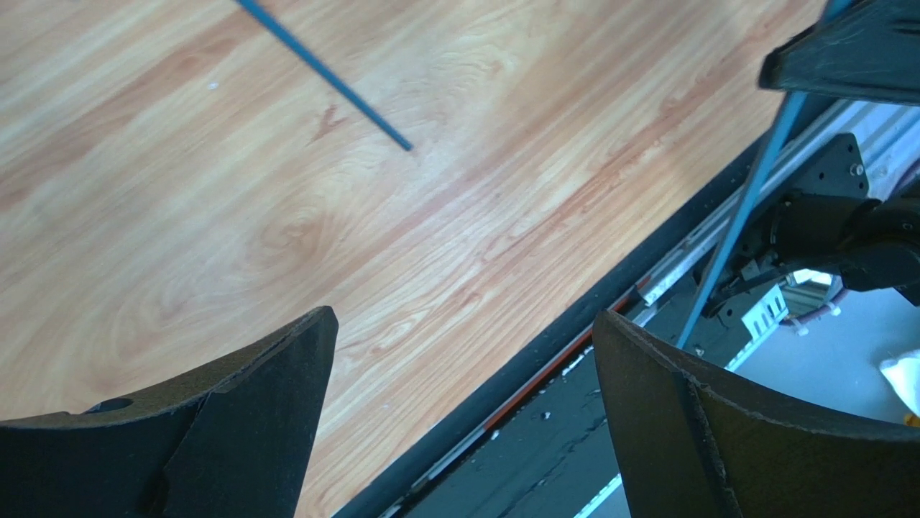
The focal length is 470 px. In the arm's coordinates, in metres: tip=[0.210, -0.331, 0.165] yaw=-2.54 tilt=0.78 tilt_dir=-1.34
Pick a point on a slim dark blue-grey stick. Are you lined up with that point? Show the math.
Slim dark blue-grey stick: at (282, 33)
Going straight down, the gripper lands at: (380, 255)
Offset right in the picture ≈ -0.053 m
Offset up in the picture ≈ 0.125 m
Picture right, in the arm's axes = (cos(yaw), sin(yaw)) = (cos(-2.54), sin(-2.54)) = (-0.824, -0.566)
Picture up, in the arm's axes = (-sin(yaw), cos(yaw)) = (0.566, -0.824)
Move = offset right × picture right + offset up × picture up = -0.053 × (-0.824, -0.566) + 0.125 × (0.566, -0.824) = (0.114, -0.073) m
Goal = tip + move = (0.210, -0.331) + (0.114, -0.073) = (0.324, -0.404) m
Distance to move = √(0.114² + (-0.073)²) = 0.135 m
Lined up (within 0.02 m)? 0.135 ≥ 0.02, so no
